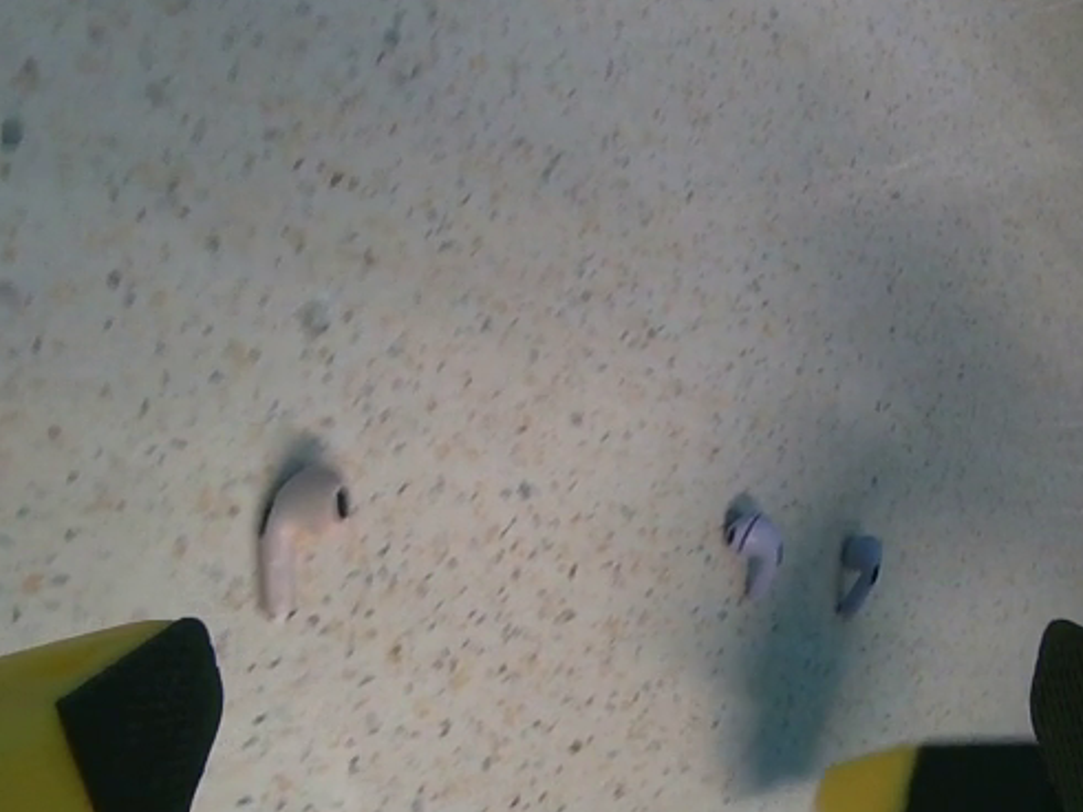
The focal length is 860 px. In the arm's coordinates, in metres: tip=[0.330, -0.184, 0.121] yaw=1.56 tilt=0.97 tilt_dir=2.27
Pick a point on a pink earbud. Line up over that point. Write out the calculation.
Pink earbud: pixel (294, 530)
Spot straight below the gripper: (207, 560)
Gap right in the image ≈ 0.015 m
Gap up in the image ≈ 0.005 m
Image right, in the arm's axes = (cos(yaw), sin(yaw)) = (cos(1.56), sin(1.56)) = (0.011, 1.000)
Image up, in the arm's axes = (-sin(yaw), cos(yaw)) = (-1.000, 0.011)
Move = gap right × image right + gap up × image up = 0.015 × (0.011, 1.000) + 0.005 × (-1.000, 0.011) = (-0.005, 0.015) m
Target = tip + move = (0.330, -0.184) + (-0.005, 0.015) = (0.325, -0.169) m
Length of the move = √((-0.005)² + 0.015²) = 0.016 m
Already lined up (within 0.02 m)? 0.016 < 0.02, so yes
